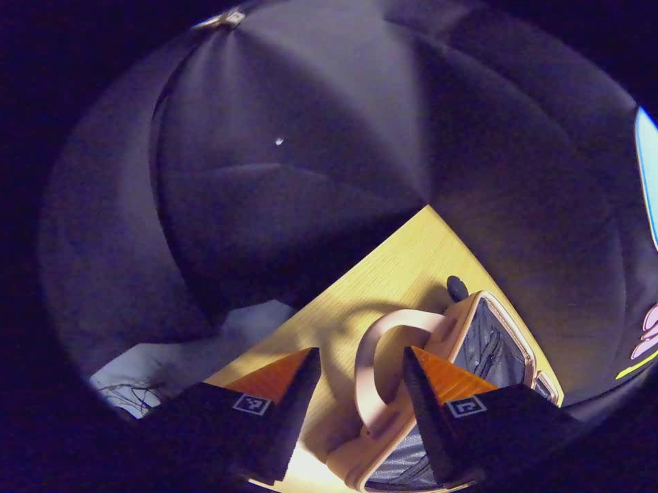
**Question:** the depth at the surface at column 486, row 157?
(A) 22.7 centimeters
(B) 48.9 centimeters
(C) 15.5 centimeters
(D) 33.3 centimeters
**Answer:** (A) 22.7 centimeters

**Question:** How far away from the viewer does the surface at column 362, row 284 sit?
(A) 13.2 centimeters
(B) 25.5 centimeters
**Answer:** (B) 25.5 centimeters

**Question:** Is the surface at column 320, row 324 or the surface at column 209, row 224 the nearer one?
(A) the surface at column 209, row 224
(B) the surface at column 320, row 324
**Answer:** (B) the surface at column 320, row 324

**Question:** Which is the closer of the two, the surface at column 443, row 371 or the surface at column 409, row 138?
(A) the surface at column 443, row 371
(B) the surface at column 409, row 138
**Answer:** (A) the surface at column 443, row 371

**Question:** Need depth of the surface at column 449, row 304 from the camera.
(A) 9.0 centimeters
(B) 29.4 centimeters
(C) 19.8 centimeters
(D) 13.3 centimeters
**Answer:** (B) 29.4 centimeters

